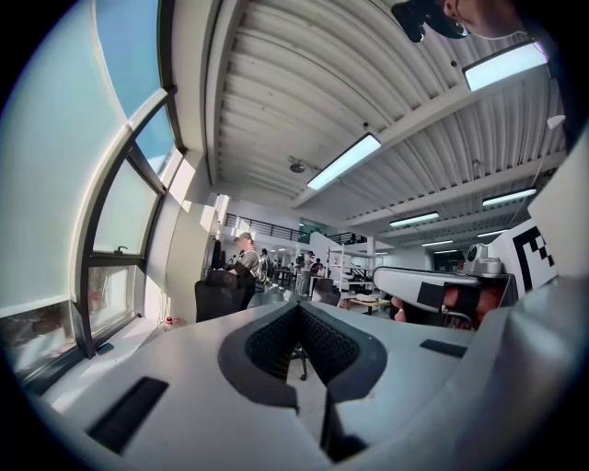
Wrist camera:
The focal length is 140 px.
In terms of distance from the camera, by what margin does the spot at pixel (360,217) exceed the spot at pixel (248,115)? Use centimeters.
Approximately 232 cm
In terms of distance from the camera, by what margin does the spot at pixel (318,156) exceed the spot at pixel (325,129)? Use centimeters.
Approximately 47 cm
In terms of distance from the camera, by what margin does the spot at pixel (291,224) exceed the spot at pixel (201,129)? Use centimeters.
Approximately 371 cm
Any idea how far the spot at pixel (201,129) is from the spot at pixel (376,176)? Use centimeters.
Approximately 254 cm
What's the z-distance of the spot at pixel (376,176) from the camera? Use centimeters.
Approximately 202 cm
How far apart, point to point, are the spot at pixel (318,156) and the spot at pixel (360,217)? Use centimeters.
Approximately 234 cm
